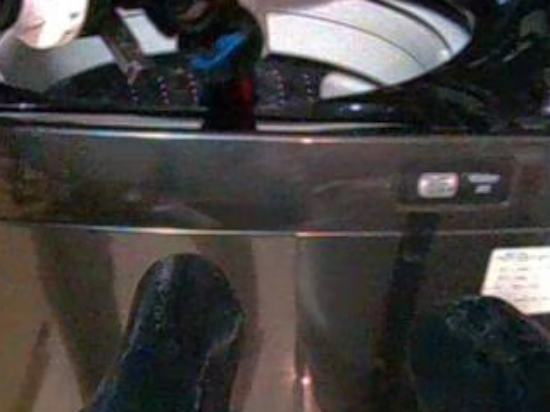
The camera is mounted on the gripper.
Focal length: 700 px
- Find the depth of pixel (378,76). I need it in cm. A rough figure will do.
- 74 centimeters, roughly.
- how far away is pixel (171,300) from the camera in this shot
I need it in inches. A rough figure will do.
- Roughly 3 inches from the viewpoint.
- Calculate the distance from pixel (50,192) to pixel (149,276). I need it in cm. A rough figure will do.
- Looks like 25 centimeters.
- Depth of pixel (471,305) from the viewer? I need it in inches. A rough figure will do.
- Maybe 4 inches.
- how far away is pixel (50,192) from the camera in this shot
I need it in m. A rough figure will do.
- 0.33 meters.
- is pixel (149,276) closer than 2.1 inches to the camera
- no
